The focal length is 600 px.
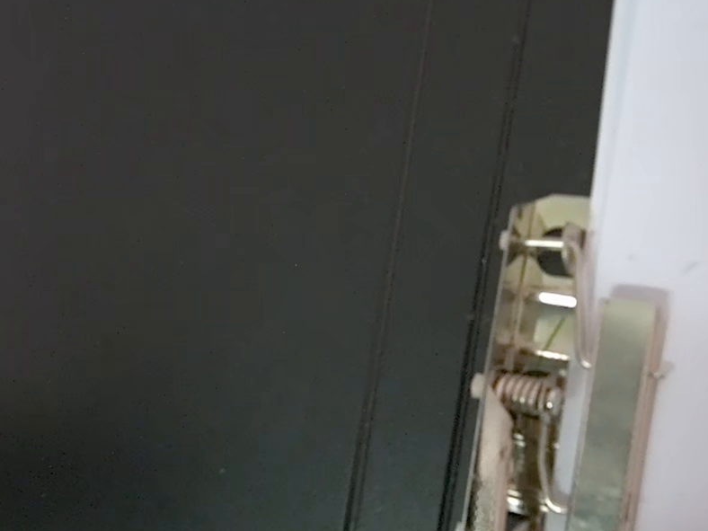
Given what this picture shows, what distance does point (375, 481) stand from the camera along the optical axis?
0.110 meters

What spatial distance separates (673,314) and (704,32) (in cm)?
4.1

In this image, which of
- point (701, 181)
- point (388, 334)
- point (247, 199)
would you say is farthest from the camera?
point (247, 199)

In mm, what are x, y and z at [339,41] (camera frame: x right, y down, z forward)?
(-1, -39, 128)

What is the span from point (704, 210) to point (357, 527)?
0.262 ft

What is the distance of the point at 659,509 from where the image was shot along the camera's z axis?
0.081 m

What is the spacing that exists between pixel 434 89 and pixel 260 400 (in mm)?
65

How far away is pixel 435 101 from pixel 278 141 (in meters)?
0.034

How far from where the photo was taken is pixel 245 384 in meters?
0.128

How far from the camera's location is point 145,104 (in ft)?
0.496

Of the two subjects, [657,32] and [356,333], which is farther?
[356,333]

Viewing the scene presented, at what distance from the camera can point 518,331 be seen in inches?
3.85

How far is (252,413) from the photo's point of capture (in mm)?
126

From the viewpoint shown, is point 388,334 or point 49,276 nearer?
point 388,334

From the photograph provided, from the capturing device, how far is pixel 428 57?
4.61 inches

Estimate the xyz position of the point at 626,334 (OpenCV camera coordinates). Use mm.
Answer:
(42, 10, 87)

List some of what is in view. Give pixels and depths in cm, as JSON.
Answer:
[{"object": "silver metal spine clip", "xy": [615, 485], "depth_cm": 8.4}]

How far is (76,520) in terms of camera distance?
0.480 feet
